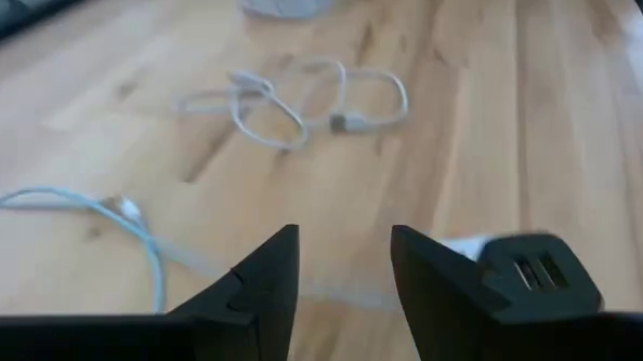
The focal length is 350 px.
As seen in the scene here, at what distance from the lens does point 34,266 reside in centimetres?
22.1

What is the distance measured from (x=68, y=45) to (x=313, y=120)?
34.4 cm

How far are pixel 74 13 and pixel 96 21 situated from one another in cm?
5.4

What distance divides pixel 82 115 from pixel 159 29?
0.180m

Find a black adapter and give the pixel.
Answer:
(534, 277)

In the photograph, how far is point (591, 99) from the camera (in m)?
0.323

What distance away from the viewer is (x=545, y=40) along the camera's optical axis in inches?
15.79

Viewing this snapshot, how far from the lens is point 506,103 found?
0.325m

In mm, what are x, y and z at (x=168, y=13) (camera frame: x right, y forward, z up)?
(-214, 482, 233)

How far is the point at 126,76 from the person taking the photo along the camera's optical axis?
1.227 feet

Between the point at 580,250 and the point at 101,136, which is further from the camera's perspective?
the point at 101,136

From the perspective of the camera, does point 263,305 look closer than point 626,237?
Yes

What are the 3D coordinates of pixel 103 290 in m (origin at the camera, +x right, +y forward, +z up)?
(-0.133, 0.210, -0.067)

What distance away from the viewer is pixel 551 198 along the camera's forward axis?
0.251m

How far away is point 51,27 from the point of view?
462mm

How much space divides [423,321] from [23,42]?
22.46 inches

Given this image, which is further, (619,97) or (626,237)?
(619,97)

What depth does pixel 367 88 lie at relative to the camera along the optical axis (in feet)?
1.145
